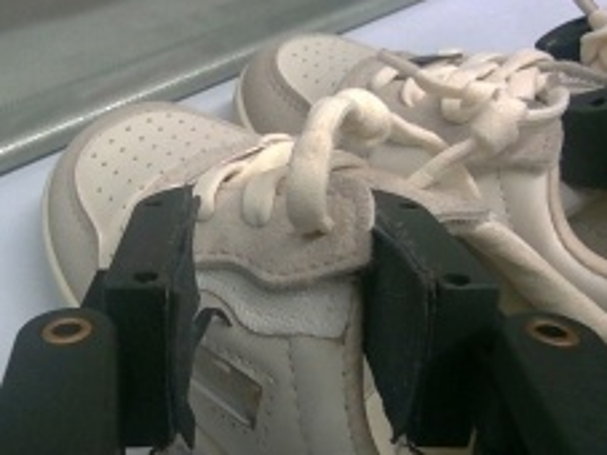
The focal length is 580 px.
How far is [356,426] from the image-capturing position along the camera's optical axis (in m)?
0.09

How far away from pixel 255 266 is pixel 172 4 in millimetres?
203

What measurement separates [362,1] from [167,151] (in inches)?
6.59

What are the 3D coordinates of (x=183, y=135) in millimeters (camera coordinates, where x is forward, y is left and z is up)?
(156, 33, 25)

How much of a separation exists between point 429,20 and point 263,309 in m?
0.23

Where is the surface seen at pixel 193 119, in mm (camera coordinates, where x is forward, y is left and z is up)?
(161, 31, 31)

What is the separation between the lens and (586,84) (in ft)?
0.47

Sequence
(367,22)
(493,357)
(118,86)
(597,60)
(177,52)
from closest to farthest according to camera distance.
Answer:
(493,357) < (597,60) < (118,86) < (177,52) < (367,22)

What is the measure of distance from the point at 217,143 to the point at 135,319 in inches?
3.45

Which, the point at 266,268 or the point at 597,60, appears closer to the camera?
the point at 266,268

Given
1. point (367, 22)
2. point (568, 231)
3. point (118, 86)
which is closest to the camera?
point (568, 231)

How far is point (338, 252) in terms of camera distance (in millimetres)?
92

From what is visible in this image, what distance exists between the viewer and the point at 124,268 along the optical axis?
0.252 ft

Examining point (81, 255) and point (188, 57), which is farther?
point (188, 57)

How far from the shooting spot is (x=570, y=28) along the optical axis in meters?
0.16

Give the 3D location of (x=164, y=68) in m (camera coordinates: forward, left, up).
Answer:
(0.224, 0.055, 0.063)

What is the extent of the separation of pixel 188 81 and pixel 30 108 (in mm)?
60

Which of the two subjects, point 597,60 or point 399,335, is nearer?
point 399,335

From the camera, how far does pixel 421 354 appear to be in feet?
0.25

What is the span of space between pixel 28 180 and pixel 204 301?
0.375 ft

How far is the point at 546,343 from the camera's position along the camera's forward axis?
73mm

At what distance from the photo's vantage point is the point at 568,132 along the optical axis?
5.32 inches

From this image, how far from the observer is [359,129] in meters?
0.11
